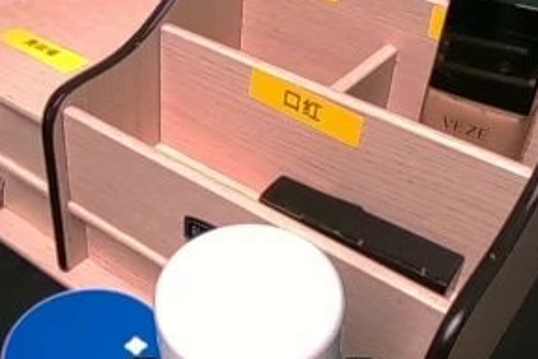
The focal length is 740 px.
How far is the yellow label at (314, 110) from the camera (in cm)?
29.5
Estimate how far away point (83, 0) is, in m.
0.377
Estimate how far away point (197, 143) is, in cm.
32.6
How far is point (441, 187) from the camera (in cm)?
25.5
